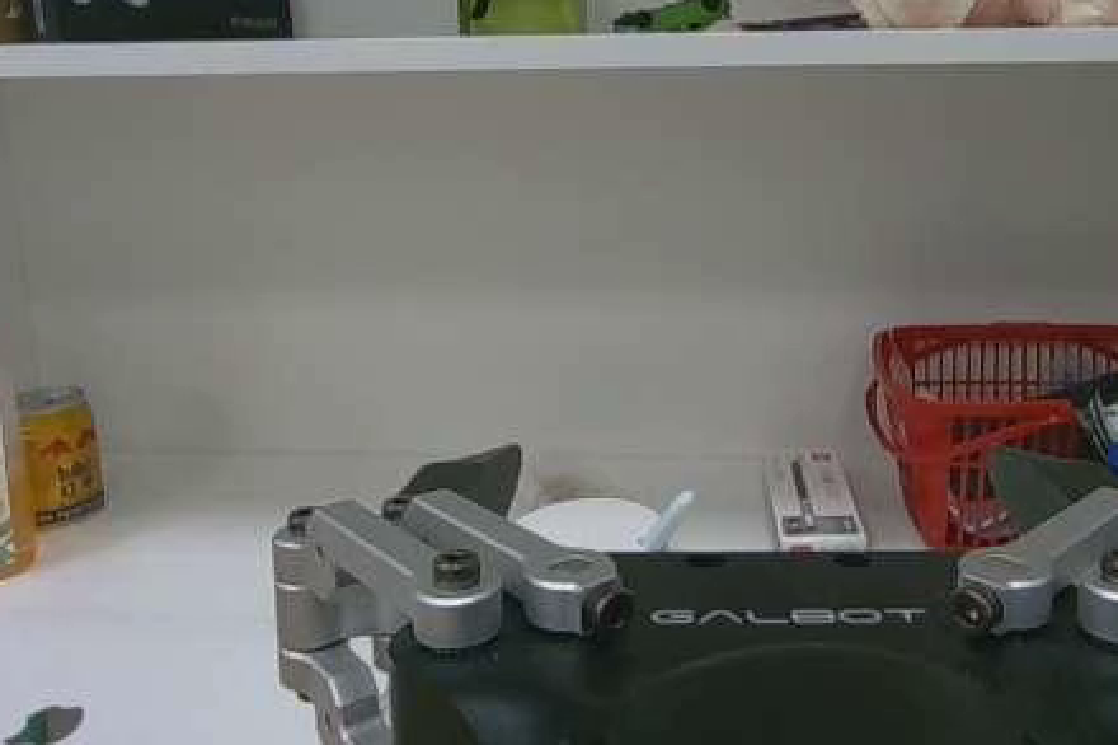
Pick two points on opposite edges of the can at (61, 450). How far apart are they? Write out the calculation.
True size: about 9.9 cm
Opposite edges: (52, 386), (72, 519)
Size in pixels = sqrt((72 - 52)^2 + (519 - 386)^2) = 134 px
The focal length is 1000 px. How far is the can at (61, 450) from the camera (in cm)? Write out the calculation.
Depth = focal length * true size / size in pixels = 1000 * 9.9 / 134 = 73.9 cm
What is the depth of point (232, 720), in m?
0.49
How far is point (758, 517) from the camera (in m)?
0.73
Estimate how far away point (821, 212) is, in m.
0.79
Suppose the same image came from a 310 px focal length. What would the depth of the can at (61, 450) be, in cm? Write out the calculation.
Depth = focal length * true size / size in pixels = 310 * 9.9 / 134 = 22.9 cm
